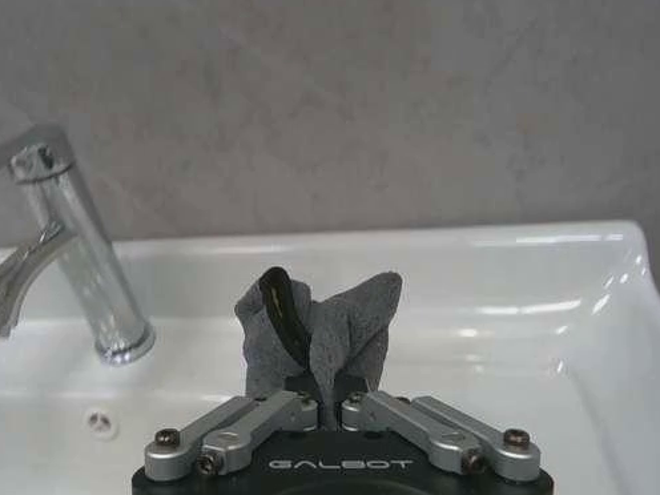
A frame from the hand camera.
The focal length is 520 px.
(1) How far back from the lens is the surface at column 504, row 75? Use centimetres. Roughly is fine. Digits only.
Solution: 35
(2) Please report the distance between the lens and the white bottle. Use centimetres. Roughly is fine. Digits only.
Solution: No white bottle visible
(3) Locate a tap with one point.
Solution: column 57, row 241
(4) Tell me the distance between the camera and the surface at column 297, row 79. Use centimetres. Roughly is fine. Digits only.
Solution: 36
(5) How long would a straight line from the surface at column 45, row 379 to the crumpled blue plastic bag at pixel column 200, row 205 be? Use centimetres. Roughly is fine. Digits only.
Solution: Not in this picture
